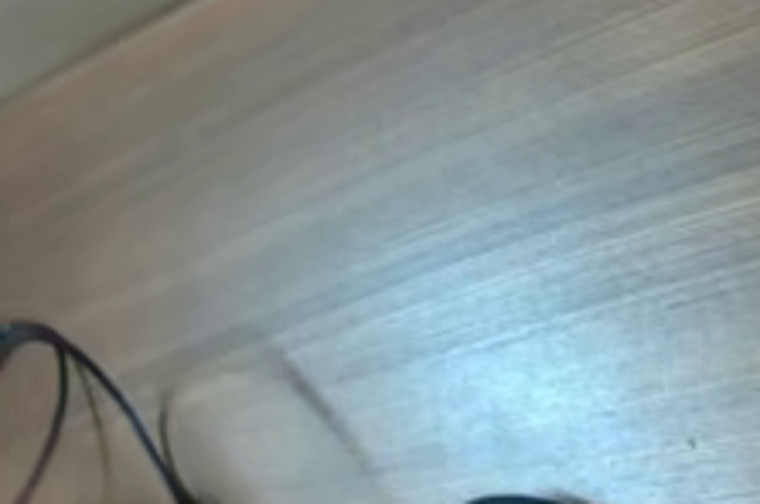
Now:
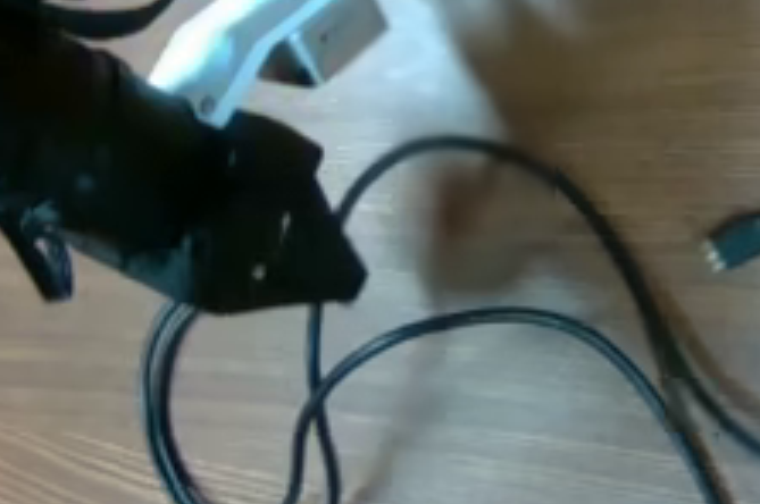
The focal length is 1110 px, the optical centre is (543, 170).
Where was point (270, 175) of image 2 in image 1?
moved
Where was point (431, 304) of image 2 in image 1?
out of view
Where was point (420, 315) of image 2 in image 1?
out of view
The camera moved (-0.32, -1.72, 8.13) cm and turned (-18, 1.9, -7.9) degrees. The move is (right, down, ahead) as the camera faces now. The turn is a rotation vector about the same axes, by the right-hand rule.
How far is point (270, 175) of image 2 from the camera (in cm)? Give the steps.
In image 1: it moved, so can't triangulate
Estimated depth: about 36.8 cm
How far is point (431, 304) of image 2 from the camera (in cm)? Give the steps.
In image 1: out of view, so can't triangulate
Estimated depth: about 47.6 cm
